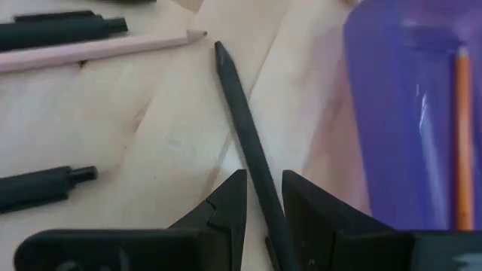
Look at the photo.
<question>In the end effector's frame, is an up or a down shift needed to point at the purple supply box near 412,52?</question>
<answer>Up</answer>
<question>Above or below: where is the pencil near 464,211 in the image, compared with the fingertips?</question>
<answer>Below</answer>
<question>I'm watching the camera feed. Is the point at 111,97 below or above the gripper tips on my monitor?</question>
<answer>Above</answer>
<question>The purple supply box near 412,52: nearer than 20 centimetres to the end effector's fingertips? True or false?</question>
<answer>True</answer>
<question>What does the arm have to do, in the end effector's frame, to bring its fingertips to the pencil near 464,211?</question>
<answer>14.1 centimetres to the right, 5.0 centimetres down, 4.1 centimetres forward</answer>
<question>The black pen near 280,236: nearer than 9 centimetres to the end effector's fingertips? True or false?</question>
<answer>True</answer>
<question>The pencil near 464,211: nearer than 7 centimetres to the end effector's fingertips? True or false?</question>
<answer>False</answer>
